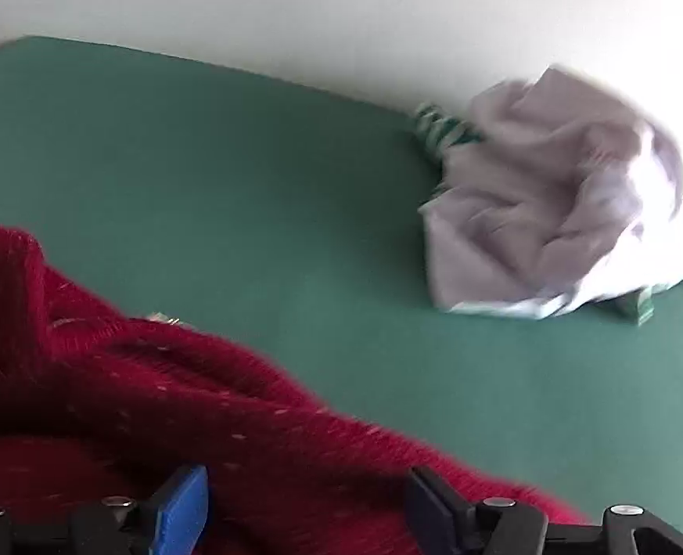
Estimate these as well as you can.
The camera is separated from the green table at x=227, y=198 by 16.3 in.
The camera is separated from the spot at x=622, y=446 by 12.4 in.
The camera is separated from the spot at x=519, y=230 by 15.6 in.
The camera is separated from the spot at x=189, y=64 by 24.6 in.
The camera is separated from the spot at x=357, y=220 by 17.2 in.
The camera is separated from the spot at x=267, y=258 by 14.5 in.
